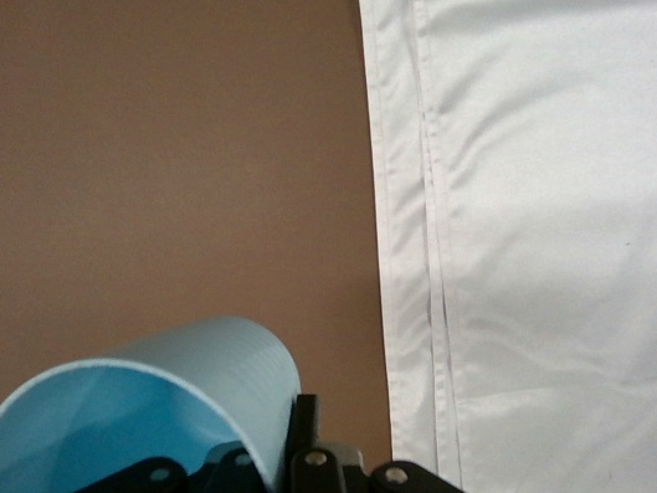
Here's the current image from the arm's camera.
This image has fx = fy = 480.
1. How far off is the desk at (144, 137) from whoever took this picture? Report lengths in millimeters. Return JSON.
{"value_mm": 438}
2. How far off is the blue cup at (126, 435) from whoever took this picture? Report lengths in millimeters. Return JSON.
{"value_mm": 166}
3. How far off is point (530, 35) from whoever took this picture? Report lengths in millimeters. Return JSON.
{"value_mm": 412}
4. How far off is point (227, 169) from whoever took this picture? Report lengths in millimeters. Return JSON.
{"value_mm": 437}
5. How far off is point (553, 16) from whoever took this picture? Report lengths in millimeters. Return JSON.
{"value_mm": 409}
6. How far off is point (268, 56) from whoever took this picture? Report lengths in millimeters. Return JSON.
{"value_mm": 427}
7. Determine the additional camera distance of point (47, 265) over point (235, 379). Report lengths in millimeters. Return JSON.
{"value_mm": 328}
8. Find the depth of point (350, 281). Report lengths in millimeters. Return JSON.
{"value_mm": 439}
